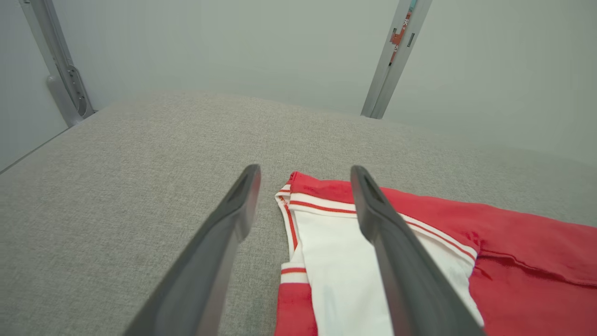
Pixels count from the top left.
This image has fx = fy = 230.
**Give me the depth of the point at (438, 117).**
Close to 28.9 inches.

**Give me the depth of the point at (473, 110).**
Close to 28.0 inches.

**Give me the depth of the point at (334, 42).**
Close to 24.8 inches.

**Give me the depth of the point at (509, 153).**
Close to 16.4 inches.

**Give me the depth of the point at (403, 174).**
Close to 11.6 inches.

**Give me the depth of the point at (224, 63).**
Close to 27.1 inches.

